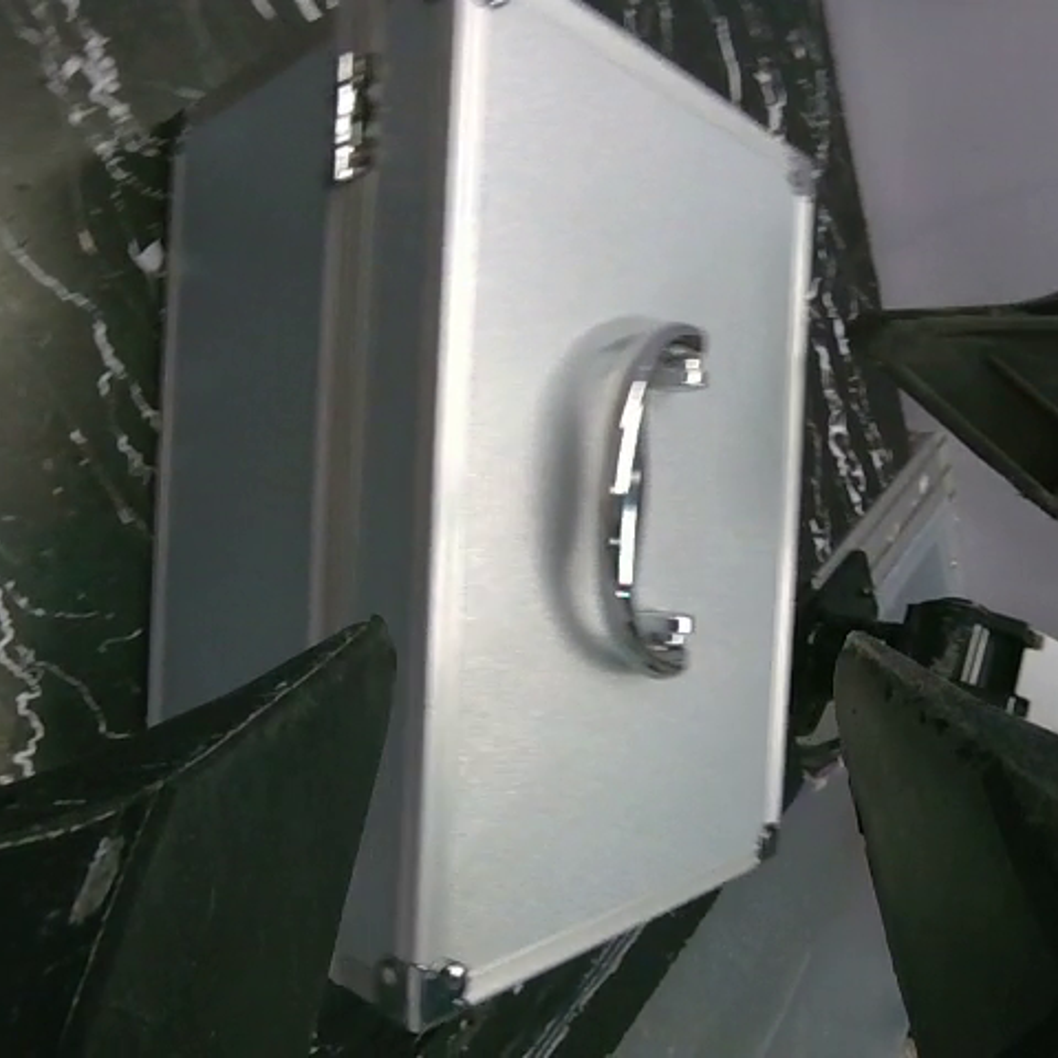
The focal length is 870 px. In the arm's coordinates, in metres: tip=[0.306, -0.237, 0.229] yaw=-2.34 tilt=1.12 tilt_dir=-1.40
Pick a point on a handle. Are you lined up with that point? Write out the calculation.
Handle: pixel (651, 638)
Spot straight below the gripper: (118, 566)
Offset right in the image ≈ 0.070 m
Offset up in the image ≈ -0.013 m
Image right, in the arm's axes = (cos(yaw), sin(yaw)) = (cos(-2.34), sin(-2.34)) = (-0.696, -0.718)
Image up, in the arm's axes = (-sin(yaw), cos(yaw)) = (0.718, -0.696)
Move = offset right · image right + offset up · image up = 0.070 · (-0.696, -0.718) + (-0.013) · (0.718, -0.696) = (-0.058, -0.041) m
Target = tip + move = (0.306, -0.237) + (-0.058, -0.041) = (0.248, -0.278) m
Distance to move = √((-0.058)² + (-0.041)²) = 0.071 m
Lined up (within 0.02 m)? 0.071 ≥ 0.02, so no
